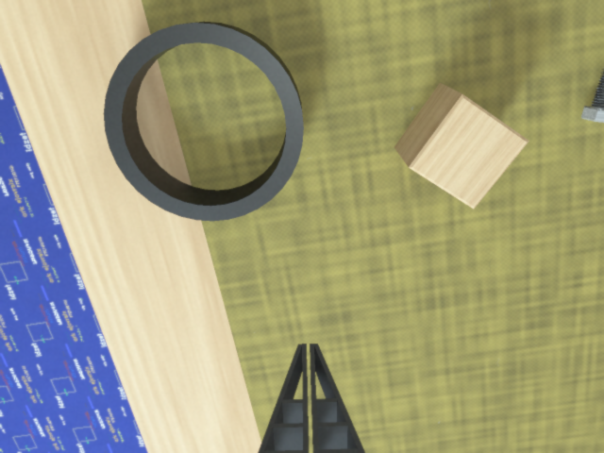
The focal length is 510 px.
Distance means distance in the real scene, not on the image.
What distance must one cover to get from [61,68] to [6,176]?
101.2 centimetres

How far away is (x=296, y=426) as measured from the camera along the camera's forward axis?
138 millimetres

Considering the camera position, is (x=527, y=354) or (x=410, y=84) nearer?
(x=410, y=84)

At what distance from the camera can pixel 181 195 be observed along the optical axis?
254 millimetres

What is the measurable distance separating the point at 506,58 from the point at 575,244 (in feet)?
0.381

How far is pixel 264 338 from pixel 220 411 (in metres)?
0.067

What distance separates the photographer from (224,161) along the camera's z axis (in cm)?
26.6

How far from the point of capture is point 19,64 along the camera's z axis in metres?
0.247

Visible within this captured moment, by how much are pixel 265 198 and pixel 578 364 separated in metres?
0.232

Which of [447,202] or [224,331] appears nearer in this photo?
[447,202]

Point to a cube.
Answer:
(459, 145)

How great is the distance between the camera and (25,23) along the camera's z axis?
24.0cm

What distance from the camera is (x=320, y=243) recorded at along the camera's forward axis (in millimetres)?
286

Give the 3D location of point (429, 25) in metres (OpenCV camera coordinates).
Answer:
(0.061, -0.096, 0.241)

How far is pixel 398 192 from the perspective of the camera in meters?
0.275

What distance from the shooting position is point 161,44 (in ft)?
0.722

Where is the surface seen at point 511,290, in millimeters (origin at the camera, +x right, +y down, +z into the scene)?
(125, 38, 300)

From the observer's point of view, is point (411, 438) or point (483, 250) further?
point (411, 438)
